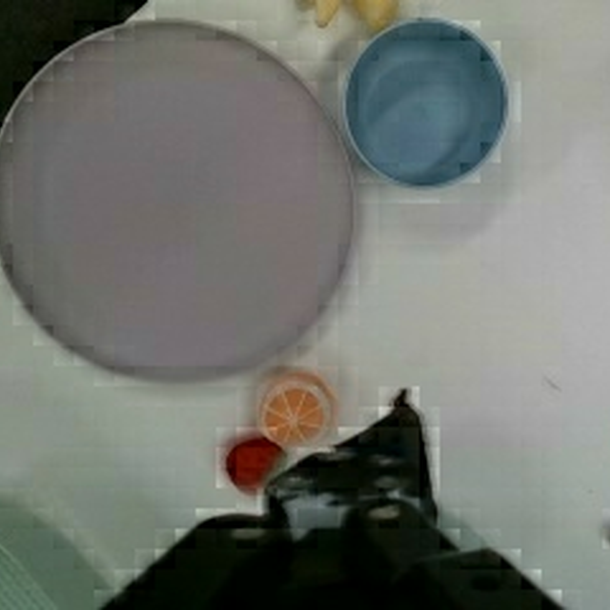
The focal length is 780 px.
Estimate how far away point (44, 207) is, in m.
0.52
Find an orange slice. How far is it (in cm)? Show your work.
Location: (298, 400)
Endpoints: (260, 409), (331, 409)
Span in the image = 331 − 260 = 71 px
Actual span ≈ 4.7 cm
Depth = focal length × actual span ÷ span in the image = 780 × 4.7 ÷ 71 = 51.6 cm
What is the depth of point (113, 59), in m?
0.51
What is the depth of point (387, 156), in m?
0.52
